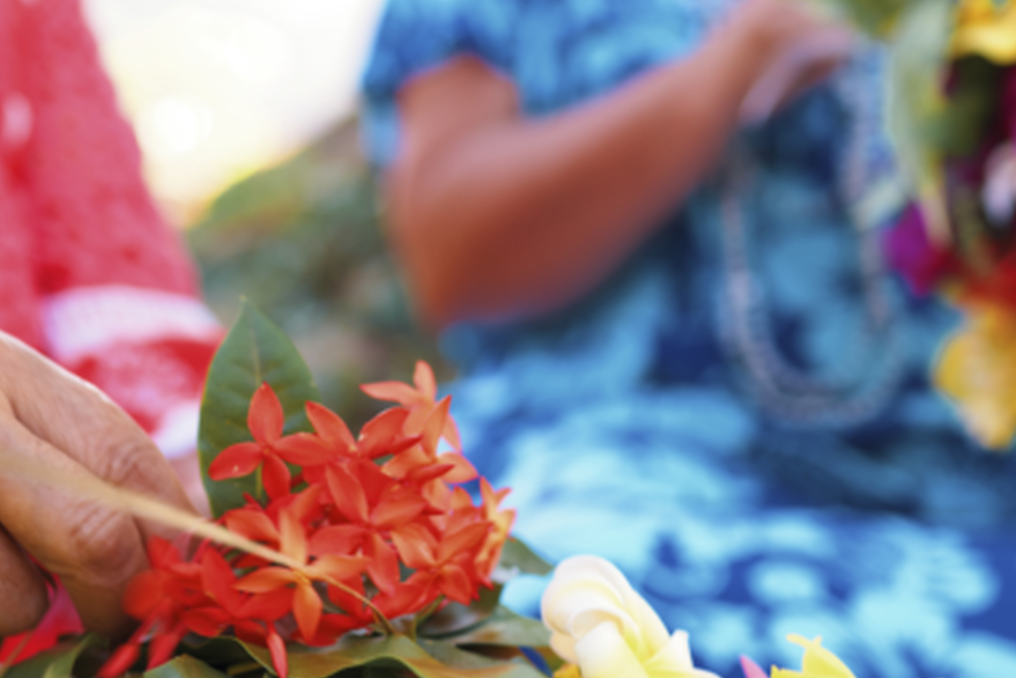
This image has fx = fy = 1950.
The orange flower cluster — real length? 111 mm
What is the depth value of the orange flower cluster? 510 mm
